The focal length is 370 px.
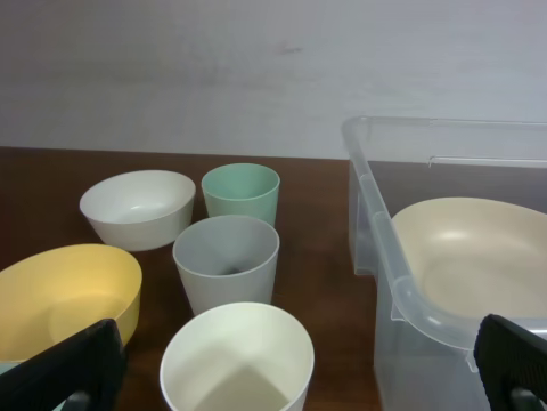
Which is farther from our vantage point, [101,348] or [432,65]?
[432,65]

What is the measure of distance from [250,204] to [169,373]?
0.572 feet

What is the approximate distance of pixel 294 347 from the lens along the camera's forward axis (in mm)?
215

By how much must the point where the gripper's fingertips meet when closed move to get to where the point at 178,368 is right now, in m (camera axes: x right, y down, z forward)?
(-0.058, 0.053, 0.108)

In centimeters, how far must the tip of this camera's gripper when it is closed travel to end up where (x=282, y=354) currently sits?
14.4

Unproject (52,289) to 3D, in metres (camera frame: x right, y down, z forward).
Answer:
(-0.190, 0.073, 0.336)

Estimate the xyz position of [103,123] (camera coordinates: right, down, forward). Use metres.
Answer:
(-0.285, -0.137, 0.647)

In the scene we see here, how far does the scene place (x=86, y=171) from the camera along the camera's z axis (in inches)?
23.44

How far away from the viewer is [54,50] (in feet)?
1.962

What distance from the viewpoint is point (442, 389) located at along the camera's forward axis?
0.173 metres

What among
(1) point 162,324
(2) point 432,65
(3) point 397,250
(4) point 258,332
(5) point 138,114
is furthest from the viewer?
(5) point 138,114

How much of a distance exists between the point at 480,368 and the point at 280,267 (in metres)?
0.298

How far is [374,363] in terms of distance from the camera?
0.911ft

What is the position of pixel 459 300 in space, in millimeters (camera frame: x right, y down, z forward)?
(155, 79, 295)

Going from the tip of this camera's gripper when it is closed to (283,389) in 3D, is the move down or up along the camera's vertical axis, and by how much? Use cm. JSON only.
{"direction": "down", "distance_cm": 8.2}

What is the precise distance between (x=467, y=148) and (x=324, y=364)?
263 mm

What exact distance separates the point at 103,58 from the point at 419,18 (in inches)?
18.95

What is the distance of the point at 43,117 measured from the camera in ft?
2.141

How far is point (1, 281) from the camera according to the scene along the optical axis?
303 millimetres

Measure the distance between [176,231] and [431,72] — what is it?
0.436 meters

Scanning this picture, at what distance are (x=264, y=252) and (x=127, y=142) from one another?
1.503 feet

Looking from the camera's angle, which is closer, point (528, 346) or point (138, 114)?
point (528, 346)

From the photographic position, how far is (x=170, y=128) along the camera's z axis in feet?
2.087

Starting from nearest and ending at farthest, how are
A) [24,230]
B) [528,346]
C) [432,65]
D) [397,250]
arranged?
[528,346], [397,250], [24,230], [432,65]

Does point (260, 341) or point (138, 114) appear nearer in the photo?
point (260, 341)

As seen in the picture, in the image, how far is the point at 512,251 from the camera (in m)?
0.346

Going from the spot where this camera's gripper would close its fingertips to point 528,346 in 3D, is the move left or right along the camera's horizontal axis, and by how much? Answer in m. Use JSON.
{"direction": "right", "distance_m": 0.045}
